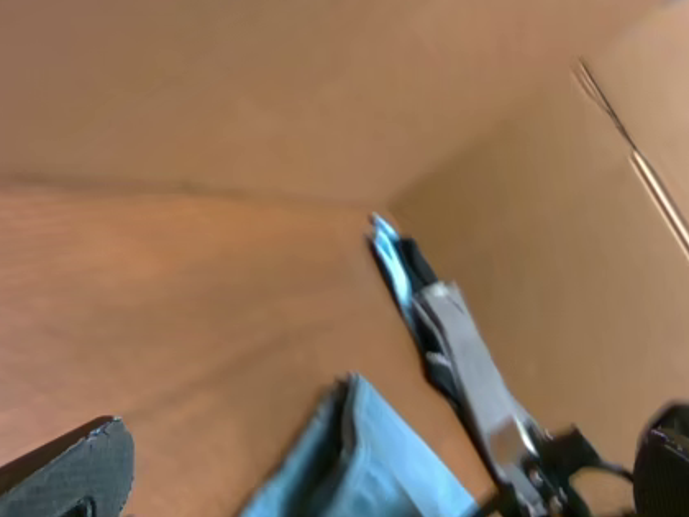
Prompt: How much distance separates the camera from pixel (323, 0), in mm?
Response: 336 millimeters or so.

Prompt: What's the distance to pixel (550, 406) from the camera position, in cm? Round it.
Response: 103 centimeters.

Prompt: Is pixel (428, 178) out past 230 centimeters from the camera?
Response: No.

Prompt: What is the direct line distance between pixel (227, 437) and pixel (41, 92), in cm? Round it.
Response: I'd say 23 centimeters.

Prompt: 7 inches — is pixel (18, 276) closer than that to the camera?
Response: No.

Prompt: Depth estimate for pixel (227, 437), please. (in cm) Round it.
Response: Approximately 37 centimeters.

